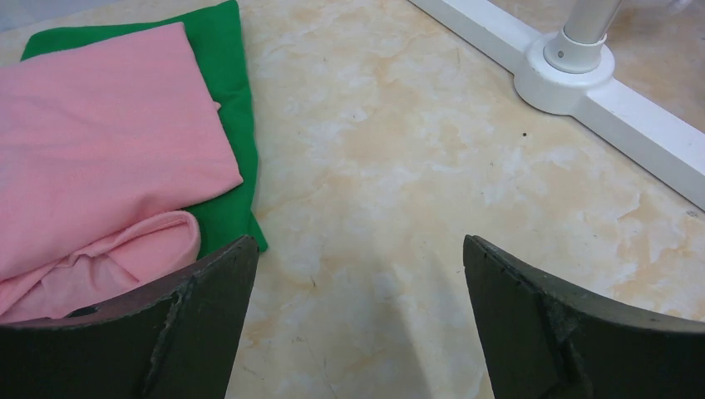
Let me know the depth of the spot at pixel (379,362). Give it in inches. 7.1 in
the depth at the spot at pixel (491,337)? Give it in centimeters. 11.7 cm
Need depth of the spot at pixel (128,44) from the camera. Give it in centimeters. 27.2 cm
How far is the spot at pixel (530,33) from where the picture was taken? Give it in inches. 10.5 in
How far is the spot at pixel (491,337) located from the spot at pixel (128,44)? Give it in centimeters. 31.5 cm
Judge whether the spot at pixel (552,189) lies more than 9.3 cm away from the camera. Yes
